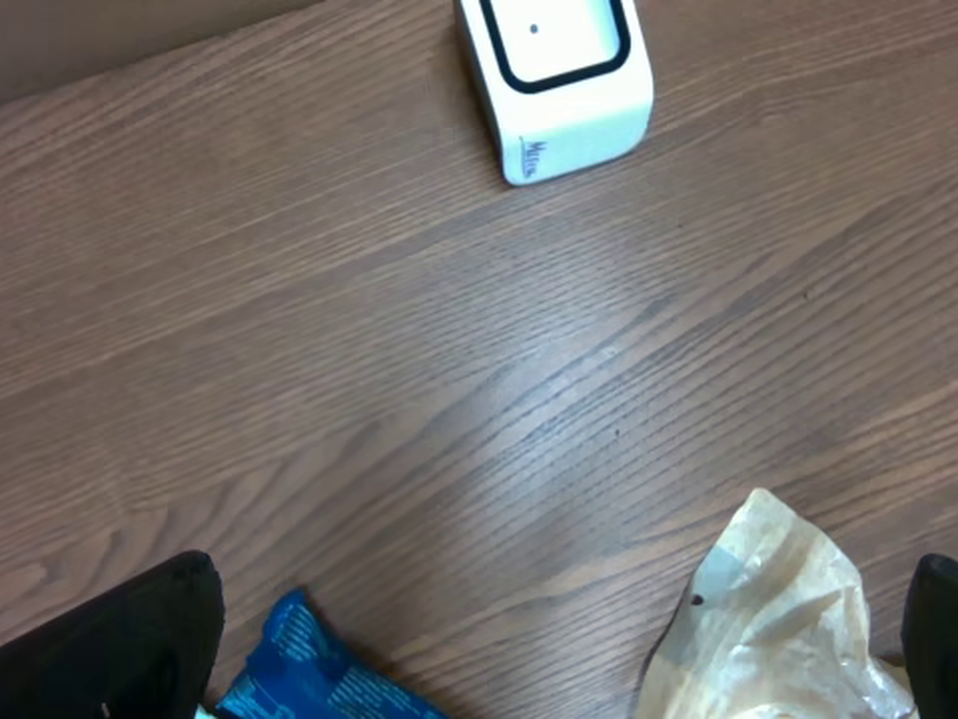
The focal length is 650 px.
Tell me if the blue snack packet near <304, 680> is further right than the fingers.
no

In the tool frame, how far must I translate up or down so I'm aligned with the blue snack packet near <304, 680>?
You'd move 0.199 meters down.

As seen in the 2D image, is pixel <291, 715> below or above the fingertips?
In the 2D image, pixel <291, 715> is below the fingertips.

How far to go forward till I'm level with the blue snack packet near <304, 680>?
Estimated 0.138 meters.

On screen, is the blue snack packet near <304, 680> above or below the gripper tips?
The blue snack packet near <304, 680> appears below the gripper tips in the frame.

